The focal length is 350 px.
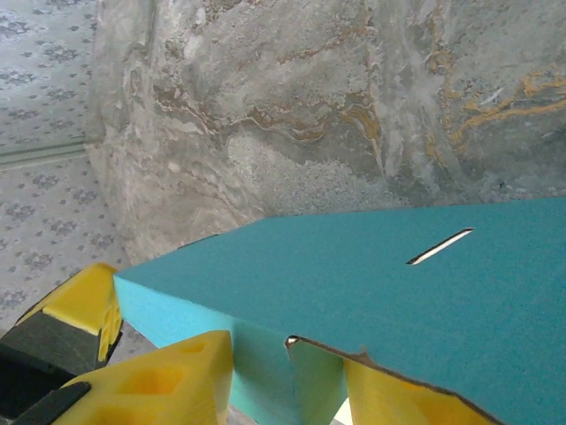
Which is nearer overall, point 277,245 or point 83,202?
point 277,245

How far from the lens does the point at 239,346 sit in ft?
0.322

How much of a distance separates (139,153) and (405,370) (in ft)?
1.702

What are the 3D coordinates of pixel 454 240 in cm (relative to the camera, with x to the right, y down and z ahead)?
(6.1, 1.0, 12.3)

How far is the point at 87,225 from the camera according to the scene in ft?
2.628

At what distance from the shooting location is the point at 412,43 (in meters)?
0.163

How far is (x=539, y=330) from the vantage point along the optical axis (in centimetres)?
6.5

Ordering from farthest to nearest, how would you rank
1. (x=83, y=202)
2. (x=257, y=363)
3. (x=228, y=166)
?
(x=83, y=202), (x=228, y=166), (x=257, y=363)

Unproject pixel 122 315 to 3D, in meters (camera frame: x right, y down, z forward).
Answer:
(-0.099, 0.063, 0.210)

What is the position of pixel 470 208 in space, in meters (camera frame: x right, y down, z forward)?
(0.086, -0.002, 0.158)

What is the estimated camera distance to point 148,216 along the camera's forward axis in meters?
0.573

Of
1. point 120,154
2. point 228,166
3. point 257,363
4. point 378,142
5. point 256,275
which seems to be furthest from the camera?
point 120,154

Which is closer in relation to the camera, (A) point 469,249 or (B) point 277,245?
(A) point 469,249

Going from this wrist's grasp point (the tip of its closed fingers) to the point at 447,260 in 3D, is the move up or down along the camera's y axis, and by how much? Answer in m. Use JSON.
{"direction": "up", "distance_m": 0.021}

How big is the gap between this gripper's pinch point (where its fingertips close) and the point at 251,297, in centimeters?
2.4

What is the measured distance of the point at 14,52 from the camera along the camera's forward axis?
52.6cm

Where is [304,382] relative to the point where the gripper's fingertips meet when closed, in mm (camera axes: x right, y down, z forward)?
(4, 6, -10)

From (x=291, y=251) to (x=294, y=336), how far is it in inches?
3.06

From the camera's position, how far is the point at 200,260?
181 mm

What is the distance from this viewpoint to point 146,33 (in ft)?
1.236

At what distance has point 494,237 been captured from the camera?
0.115m

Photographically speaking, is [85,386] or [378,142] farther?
[378,142]

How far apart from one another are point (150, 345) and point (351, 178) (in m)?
0.738

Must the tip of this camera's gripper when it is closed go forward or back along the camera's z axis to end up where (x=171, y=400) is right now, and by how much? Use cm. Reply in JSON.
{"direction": "back", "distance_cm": 3.4}

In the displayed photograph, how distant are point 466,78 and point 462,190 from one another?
0.167ft

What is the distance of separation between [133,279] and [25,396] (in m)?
0.114

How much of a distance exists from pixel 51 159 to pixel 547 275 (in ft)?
3.142
